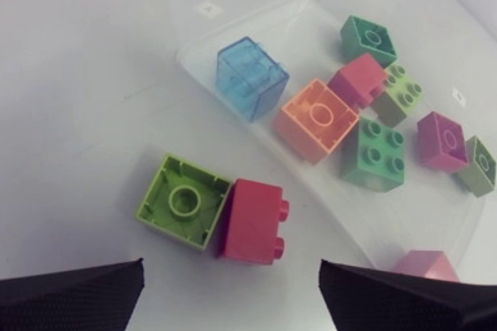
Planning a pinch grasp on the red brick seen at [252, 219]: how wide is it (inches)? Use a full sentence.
The red brick seen at [252, 219] has a width of 0.8 in.
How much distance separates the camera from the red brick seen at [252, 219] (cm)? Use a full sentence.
Relative to the camera, the red brick seen at [252, 219] sits at a depth of 11.0 cm.
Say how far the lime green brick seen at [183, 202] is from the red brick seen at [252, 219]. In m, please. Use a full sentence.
The distance of the lime green brick seen at [183, 202] from the red brick seen at [252, 219] is about 0.032 m.
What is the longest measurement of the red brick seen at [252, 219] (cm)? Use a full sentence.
Physically, the red brick seen at [252, 219] is about 3.1 cm in length.
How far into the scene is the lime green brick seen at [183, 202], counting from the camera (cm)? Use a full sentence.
The lime green brick seen at [183, 202] lies at roughly 12.4 cm from the camera.
